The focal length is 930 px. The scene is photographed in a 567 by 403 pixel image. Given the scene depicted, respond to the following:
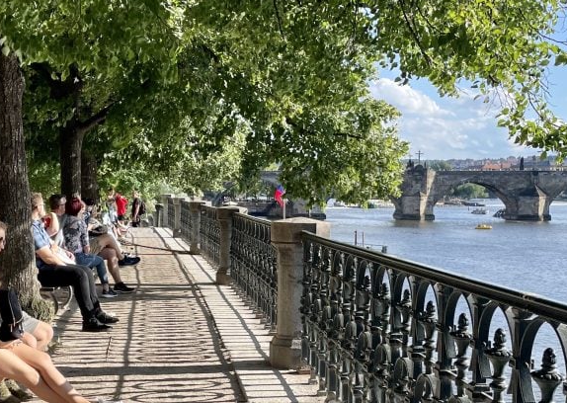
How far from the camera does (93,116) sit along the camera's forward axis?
16.6 meters

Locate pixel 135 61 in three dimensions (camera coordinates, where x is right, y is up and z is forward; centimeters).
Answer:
(-199, 188, 1250)

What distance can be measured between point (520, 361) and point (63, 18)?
8097mm

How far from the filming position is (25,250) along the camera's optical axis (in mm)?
8332

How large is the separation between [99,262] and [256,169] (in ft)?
23.0

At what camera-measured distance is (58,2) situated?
8735mm

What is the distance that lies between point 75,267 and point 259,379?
10.5 ft

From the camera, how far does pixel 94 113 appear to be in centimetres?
1679

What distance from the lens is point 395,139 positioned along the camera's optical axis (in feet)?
71.5

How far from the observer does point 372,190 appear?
70.7 feet

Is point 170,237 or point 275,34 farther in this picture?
point 170,237

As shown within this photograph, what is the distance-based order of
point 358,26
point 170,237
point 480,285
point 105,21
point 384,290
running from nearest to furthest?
point 480,285, point 384,290, point 105,21, point 358,26, point 170,237

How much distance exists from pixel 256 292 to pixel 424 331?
6.74m

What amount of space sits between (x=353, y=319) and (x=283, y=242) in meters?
1.87

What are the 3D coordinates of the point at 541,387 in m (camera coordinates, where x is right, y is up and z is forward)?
(0.81, -0.58, 2.88)

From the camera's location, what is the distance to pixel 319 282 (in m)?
6.46

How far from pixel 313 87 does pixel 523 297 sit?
1068 cm

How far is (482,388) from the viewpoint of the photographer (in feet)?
11.2

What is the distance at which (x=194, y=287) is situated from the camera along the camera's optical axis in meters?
14.2

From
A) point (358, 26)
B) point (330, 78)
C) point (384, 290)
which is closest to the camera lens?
point (384, 290)

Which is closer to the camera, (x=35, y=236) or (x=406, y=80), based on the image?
(x=35, y=236)

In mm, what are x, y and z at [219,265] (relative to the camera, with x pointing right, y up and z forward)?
(-1009, -1010, 14659)

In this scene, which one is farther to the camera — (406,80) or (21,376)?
(406,80)
